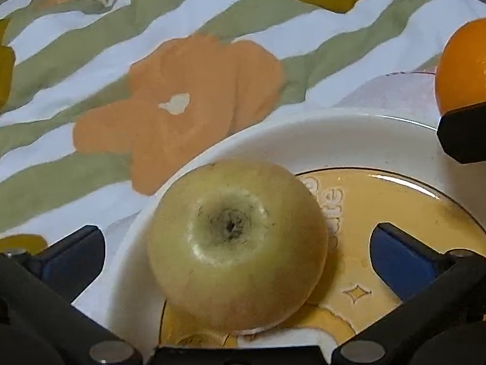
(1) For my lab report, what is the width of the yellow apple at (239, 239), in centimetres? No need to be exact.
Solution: Just about 7cm.
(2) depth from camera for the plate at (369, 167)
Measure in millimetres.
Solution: 211mm.
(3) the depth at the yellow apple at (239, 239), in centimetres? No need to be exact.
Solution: Approximately 15cm.
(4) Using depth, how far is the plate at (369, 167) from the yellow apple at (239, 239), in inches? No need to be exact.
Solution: Just about 4in.
